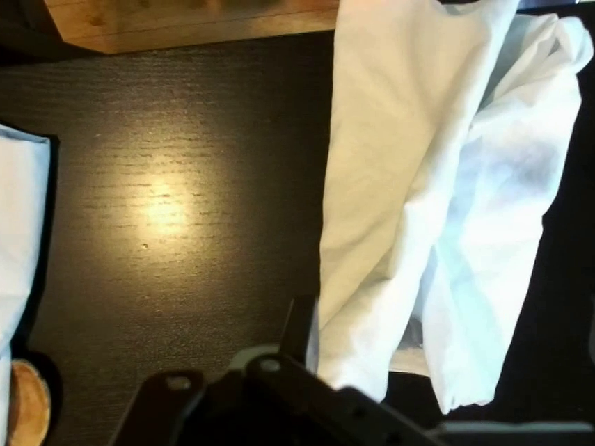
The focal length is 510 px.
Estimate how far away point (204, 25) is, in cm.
106.0
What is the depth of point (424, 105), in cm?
33.9
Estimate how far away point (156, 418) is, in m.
0.097
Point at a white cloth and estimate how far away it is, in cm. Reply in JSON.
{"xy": [465, 204], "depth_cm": 34.2}
